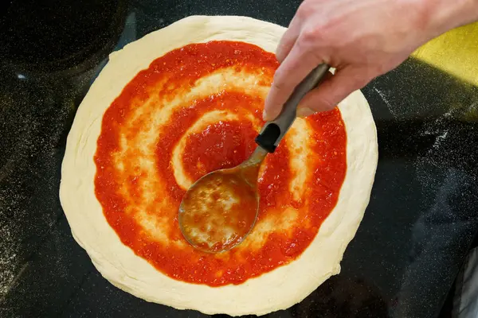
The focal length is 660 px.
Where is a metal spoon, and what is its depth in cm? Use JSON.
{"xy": [237, 185], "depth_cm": 61.8}
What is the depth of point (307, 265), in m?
0.622
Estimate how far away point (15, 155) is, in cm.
66.5
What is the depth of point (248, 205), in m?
0.618
